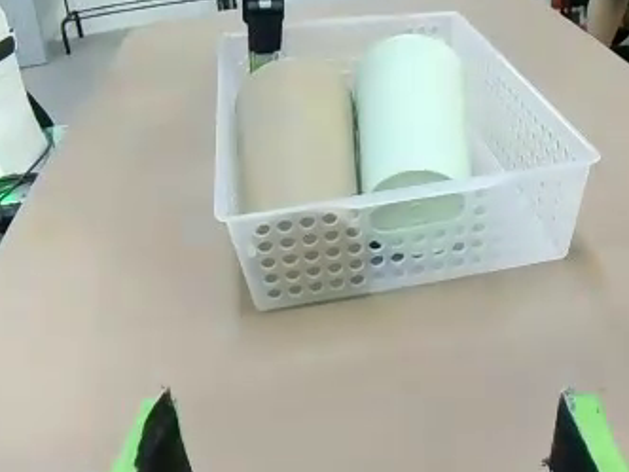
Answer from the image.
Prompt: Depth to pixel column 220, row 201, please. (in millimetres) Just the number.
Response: 359

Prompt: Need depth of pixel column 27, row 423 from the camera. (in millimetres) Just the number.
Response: 337

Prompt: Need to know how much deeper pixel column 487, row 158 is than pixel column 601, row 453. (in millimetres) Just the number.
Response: 405

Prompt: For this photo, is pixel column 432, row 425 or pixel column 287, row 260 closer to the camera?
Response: pixel column 432, row 425

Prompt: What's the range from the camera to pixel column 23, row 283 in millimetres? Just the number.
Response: 446

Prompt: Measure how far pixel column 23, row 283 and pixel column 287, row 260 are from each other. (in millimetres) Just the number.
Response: 203

